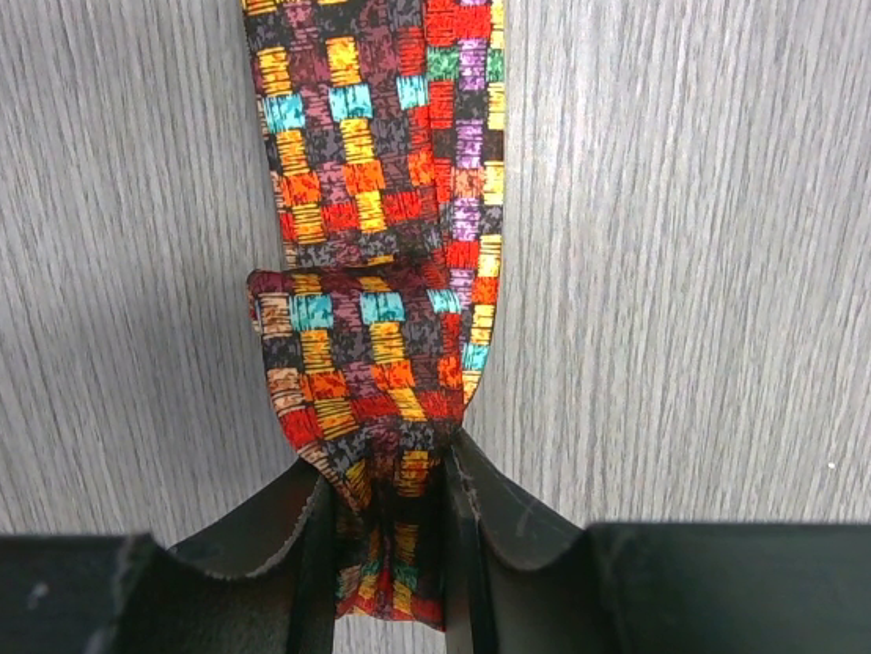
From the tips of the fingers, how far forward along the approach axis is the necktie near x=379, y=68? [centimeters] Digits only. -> 3.8
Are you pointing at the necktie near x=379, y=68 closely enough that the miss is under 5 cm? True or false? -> False.
